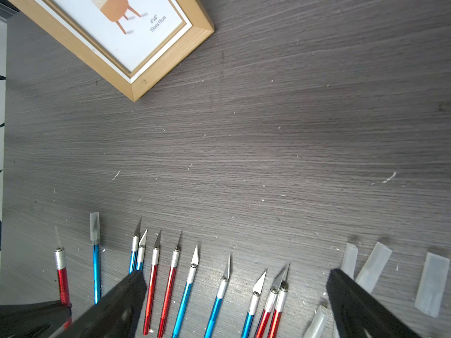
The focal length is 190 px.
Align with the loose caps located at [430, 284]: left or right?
Right

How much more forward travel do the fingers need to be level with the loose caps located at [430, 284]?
~3.0 cm

